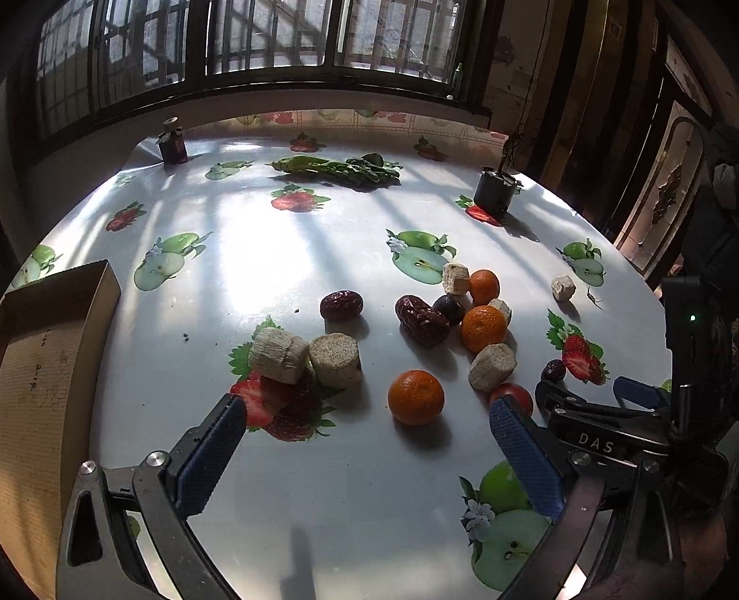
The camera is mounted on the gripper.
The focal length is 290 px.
Along the camera's viewing axis, the spot at (183, 398) is 5.9 in out.
Of the spot at (463, 295) and the spot at (459, 444), the shallower in depth is the spot at (459, 444).
Comparing the spot at (534, 150) with the spot at (574, 264), the object at greater depth is the spot at (534, 150).
In this photo, of the spot at (605, 276) and the spot at (210, 264), the one closer to the camera is the spot at (210, 264).
The estimated distance from the spot at (574, 264) to the spot at (534, 150) is 46.8 in.
A string stretched from the spot at (463, 295) to the spot at (210, 264) would measure 9.2 in.
